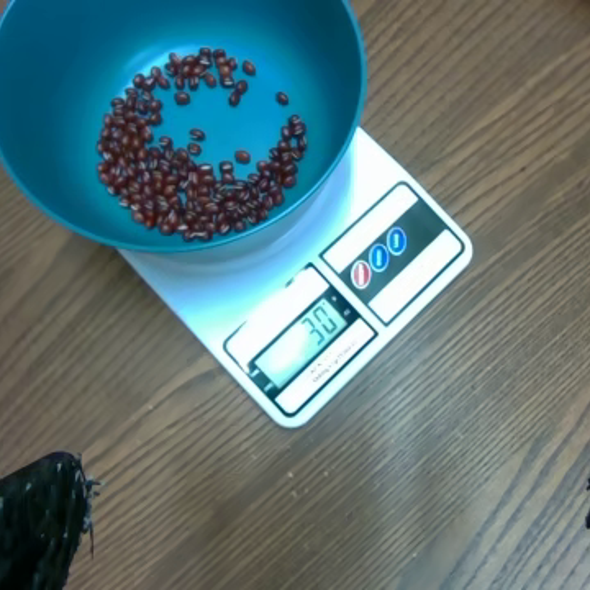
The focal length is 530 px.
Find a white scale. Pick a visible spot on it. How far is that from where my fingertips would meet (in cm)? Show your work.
Where the fingertips would meet: pixel (341, 484), depth ~ 9.5 cm
White scale: pixel (299, 297), depth ~ 29.7 cm
Ahead = object depth - fingertip depth = 29.7 - 9.5 = 20.2 cm
Right of the fingertips ~ -2.5 cm
Down from the fingertips ~ -3.3 cm
Straight-line distance = sqrt(ahead**2 + right**2 + down**2) = sqrt(20.2**2 + (-2.5)**2 + (-3.3)**2) = 20.6 cm
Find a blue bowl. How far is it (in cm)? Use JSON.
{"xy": [72, 46], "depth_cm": 26.8}
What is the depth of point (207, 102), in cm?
29.9
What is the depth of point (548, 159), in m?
0.342
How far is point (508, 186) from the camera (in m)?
0.337
